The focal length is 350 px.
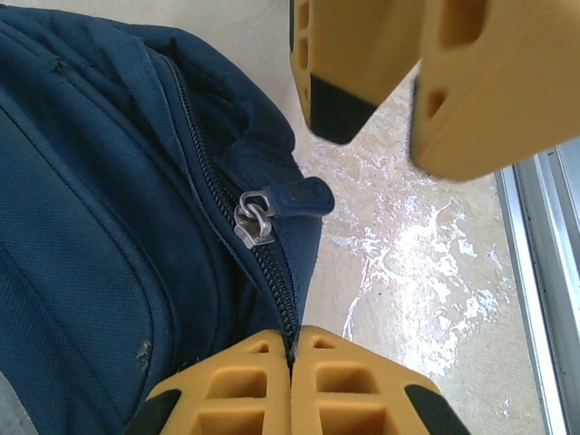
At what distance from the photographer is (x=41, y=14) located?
150 millimetres

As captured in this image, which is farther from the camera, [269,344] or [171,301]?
[171,301]

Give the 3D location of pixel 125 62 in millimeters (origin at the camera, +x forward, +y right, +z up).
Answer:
(124, -57, 54)

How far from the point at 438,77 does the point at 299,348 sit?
0.201 ft

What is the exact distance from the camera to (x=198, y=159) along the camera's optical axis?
103 mm

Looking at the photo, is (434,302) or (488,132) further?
(434,302)

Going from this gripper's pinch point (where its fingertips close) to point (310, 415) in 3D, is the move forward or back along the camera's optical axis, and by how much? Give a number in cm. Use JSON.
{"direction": "back", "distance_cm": 3.8}

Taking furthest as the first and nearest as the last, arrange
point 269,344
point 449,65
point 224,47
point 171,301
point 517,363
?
point 224,47 > point 517,363 > point 171,301 > point 269,344 > point 449,65

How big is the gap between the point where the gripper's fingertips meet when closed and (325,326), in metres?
0.10

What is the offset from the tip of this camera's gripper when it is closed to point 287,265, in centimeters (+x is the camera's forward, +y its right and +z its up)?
(0.2, 0.0, 2.1)

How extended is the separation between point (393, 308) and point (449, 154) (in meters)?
0.14

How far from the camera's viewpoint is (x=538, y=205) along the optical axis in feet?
0.75

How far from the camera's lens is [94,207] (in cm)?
11.3

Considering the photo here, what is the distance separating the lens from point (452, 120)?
61 millimetres

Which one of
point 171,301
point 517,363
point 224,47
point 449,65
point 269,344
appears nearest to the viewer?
point 449,65

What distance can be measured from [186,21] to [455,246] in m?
0.26

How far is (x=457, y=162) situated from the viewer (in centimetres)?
7.0

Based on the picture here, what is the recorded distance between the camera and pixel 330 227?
0.684 ft

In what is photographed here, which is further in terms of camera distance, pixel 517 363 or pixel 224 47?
pixel 224 47

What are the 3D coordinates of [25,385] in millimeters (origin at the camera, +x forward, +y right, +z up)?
(91, -68, -44)

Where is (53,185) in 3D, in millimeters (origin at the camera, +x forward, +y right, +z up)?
(113, -75, 10)

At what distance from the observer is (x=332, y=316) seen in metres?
0.19

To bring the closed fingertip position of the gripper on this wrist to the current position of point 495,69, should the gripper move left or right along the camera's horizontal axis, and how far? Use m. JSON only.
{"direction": "right", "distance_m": 0.030}

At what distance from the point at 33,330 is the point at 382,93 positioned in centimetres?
13.1

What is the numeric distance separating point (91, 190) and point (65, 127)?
3.0cm

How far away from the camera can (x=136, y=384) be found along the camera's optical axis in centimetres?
9.9

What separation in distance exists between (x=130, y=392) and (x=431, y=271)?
0.17m
